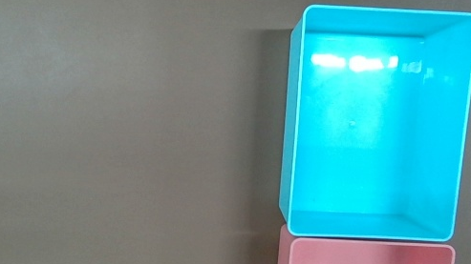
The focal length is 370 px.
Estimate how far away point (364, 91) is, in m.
0.605
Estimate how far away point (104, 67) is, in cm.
59.9
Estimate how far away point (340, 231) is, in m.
0.543
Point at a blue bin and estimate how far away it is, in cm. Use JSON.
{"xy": [380, 78], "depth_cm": 60.3}
